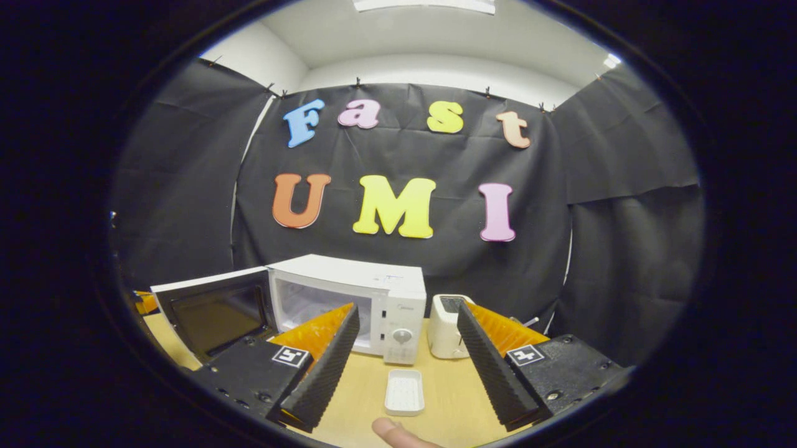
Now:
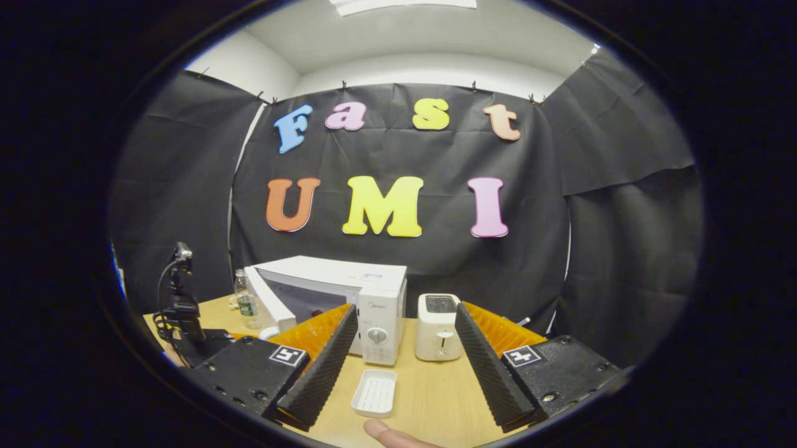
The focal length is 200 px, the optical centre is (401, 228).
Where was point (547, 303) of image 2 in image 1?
[547, 305]
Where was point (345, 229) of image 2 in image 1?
[355, 228]
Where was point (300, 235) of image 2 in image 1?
[308, 232]
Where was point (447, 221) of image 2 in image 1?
[457, 224]
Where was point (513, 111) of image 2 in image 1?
[524, 119]
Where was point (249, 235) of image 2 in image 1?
[253, 230]
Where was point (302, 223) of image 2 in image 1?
[310, 220]
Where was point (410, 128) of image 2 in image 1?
[424, 130]
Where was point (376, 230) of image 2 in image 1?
[387, 230]
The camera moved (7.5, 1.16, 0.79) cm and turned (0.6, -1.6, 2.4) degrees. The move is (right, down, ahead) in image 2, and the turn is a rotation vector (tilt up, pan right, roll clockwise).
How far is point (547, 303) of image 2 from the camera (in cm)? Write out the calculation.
In image 1: (547, 305)
Lens distortion: too large to triangulate
Depth by eye ~ 74.7 cm
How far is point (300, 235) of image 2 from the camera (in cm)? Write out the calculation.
In image 1: (308, 232)
Lens distortion: too large to triangulate
Depth by eye ~ 88.3 cm
